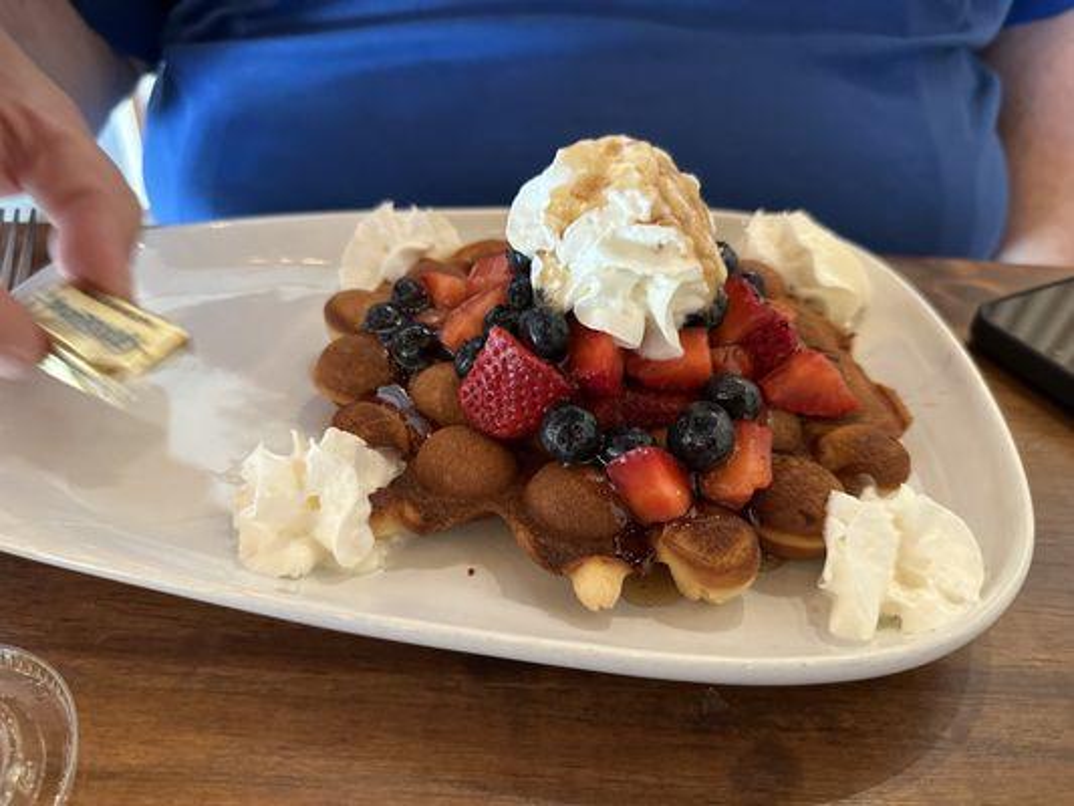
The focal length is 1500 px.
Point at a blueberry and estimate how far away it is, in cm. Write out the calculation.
Position in the image: (702, 436)
Edge pixels: (680, 460), (726, 412)
Size in pixels = √((726 - 680)² + (460 - 412)²) = 66 px
Physical size ≈ 1.9 cm
Distance = focal length · physical size / size in pixels = 1500 · 1.9 / 66 = 43.2 cm
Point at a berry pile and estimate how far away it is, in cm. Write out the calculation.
Position in the image: (619, 385)
Edge pixels: (365, 321), (853, 410)
Size in pixels = √((853 - 365)² + (410 - 321)²) = 496 px
Physical size ≈ 15.0 cm
Distance = focal length · physical size / size in pixels = 1500 · 15.0 / 496 = 45.4 cm
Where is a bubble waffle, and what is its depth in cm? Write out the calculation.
Position in the image: (589, 494)
Edge pixels: (335, 418), (899, 482)
Size in pixels = √((899 - 335)² + (482 - 418)²) = 568 px
Physical size ≈ 16.9 cm
Distance = focal length · physical size / size in pixels = 1500 · 16.9 / 568 = 44.6 cm
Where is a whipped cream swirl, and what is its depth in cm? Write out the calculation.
Position in the image: (311, 504)
Edge pixels: (238, 551), (387, 456)
Size in pixels = √((387 - 238)² + (551 - 456)²) = 177 px
Physical size ≈ 5.1 cm
Distance = focal length · physical size / size in pixels = 1500 · 5.1 / 177 = 43.2 cm
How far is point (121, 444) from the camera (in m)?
0.475
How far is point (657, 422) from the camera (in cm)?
45.6
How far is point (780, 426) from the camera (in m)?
0.464
